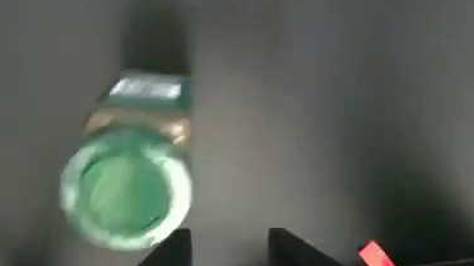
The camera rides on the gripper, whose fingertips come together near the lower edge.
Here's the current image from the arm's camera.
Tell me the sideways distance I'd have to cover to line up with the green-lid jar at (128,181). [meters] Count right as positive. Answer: -0.034
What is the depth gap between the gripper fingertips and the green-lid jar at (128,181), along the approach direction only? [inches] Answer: 1.3
